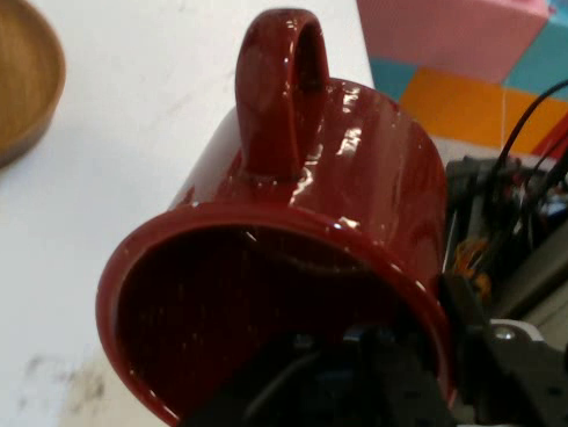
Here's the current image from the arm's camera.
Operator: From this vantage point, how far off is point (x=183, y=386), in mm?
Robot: 201 millimetres
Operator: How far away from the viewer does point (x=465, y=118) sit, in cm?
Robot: 129 centimetres
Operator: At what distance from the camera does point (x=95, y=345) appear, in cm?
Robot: 33 centimetres
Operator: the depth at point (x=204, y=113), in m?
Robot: 0.43 metres
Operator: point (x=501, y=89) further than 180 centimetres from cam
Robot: no
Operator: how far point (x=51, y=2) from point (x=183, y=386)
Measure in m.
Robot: 0.33 metres
